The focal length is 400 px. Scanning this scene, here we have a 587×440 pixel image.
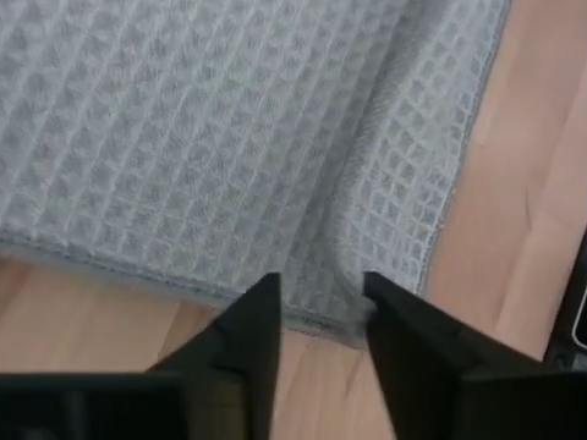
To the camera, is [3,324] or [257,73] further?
[257,73]

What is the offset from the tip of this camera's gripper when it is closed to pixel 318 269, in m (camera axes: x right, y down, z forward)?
(0.000, -0.003, 0.024)

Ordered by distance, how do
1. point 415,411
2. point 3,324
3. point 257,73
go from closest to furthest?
point 415,411
point 3,324
point 257,73

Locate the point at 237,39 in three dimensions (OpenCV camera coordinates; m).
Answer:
(-0.016, -0.053, 0.116)

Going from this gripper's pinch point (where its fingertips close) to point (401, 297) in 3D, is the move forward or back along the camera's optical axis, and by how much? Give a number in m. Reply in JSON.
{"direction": "back", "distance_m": 0.022}

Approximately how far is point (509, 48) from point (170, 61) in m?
0.142

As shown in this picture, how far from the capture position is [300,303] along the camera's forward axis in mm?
131

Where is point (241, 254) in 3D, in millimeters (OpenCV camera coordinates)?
(-16, 11, 122)

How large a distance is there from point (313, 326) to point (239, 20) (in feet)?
0.325

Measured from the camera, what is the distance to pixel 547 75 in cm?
18.1

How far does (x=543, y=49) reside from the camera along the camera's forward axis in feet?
0.584

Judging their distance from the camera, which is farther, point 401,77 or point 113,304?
point 401,77

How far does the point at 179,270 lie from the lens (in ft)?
0.373

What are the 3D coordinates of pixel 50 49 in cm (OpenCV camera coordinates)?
(-6.0, -4.2, 9.6)

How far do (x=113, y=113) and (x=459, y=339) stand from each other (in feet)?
0.317

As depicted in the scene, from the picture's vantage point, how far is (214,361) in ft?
0.196

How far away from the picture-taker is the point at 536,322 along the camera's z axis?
0.191 meters

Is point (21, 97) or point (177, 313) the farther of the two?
point (177, 313)

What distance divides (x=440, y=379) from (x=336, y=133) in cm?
8.9

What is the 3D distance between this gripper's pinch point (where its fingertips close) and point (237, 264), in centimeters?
2.9

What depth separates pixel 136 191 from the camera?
10.7 centimetres

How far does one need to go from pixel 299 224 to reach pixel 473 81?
0.096 metres

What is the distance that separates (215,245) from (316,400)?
6.7 centimetres

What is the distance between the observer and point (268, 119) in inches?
4.81

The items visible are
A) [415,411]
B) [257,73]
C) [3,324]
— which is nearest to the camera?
[415,411]

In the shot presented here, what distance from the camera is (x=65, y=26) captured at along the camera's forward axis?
97mm

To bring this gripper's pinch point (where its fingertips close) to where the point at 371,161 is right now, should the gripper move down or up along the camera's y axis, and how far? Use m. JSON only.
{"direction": "up", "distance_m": 0.040}
